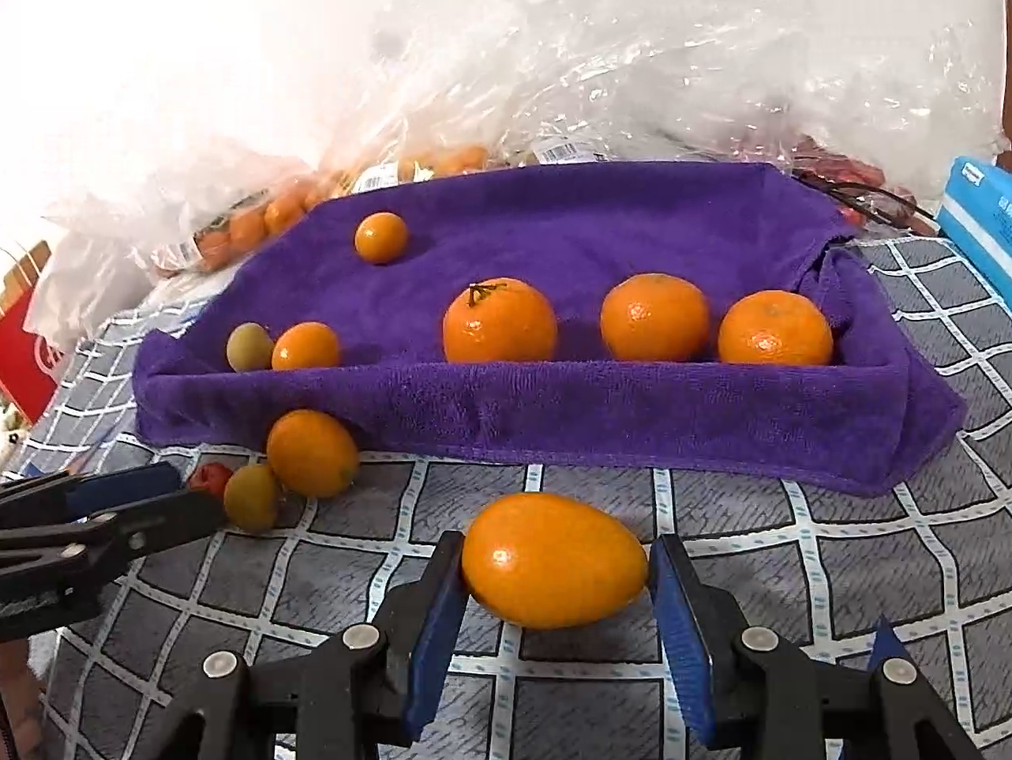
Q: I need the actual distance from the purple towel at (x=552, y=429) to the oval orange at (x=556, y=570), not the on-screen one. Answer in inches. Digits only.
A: 2.5
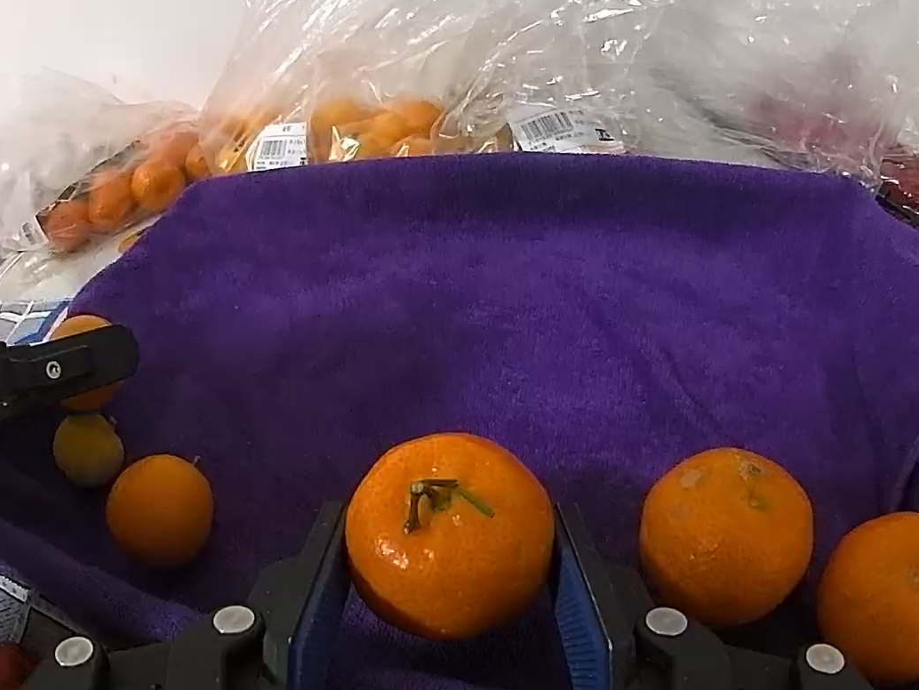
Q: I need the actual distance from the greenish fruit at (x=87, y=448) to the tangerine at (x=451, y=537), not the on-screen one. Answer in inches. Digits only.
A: 5.5
